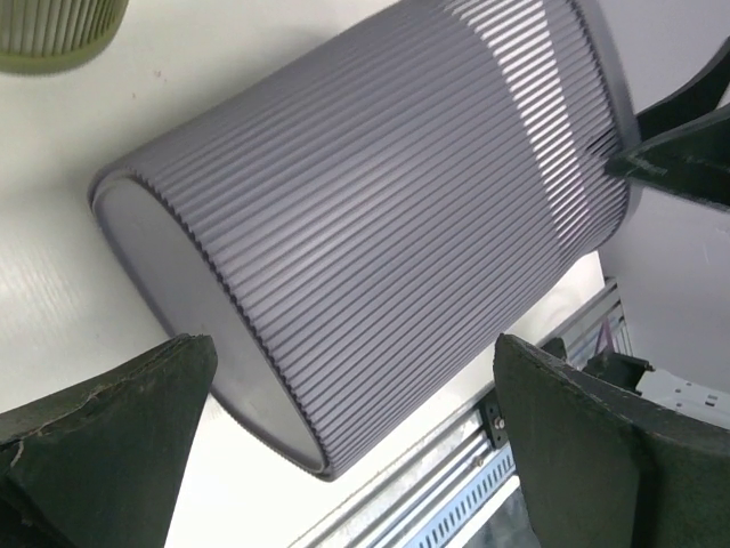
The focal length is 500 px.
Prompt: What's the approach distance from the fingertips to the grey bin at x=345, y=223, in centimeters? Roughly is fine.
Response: 9 cm

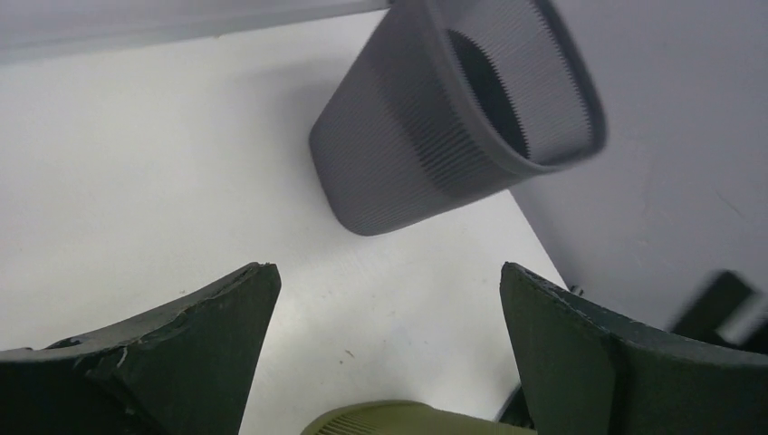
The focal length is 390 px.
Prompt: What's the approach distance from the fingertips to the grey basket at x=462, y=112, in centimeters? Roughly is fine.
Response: 21 cm

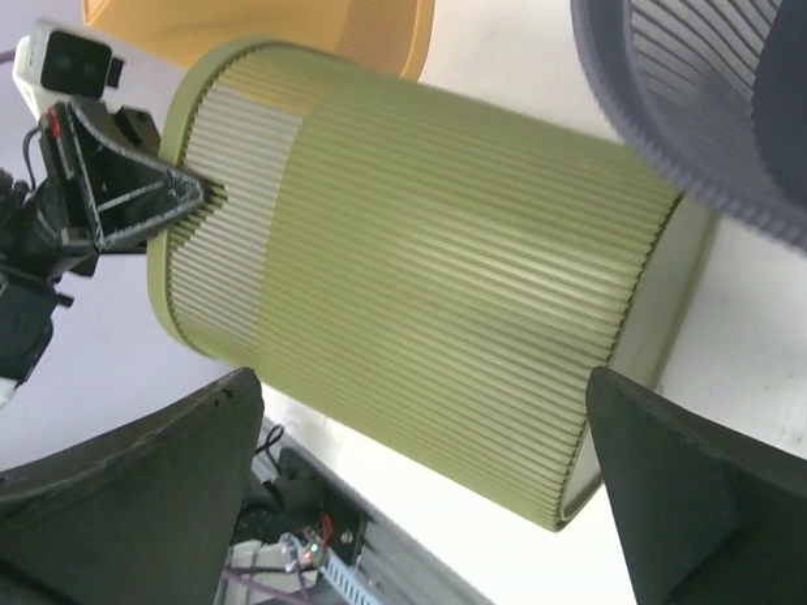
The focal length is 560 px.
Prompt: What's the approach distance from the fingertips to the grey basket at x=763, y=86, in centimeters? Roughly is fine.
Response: 11 cm

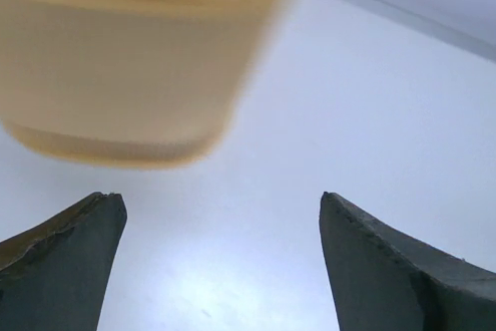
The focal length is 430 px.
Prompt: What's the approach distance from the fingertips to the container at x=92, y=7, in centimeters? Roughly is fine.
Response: 8 cm

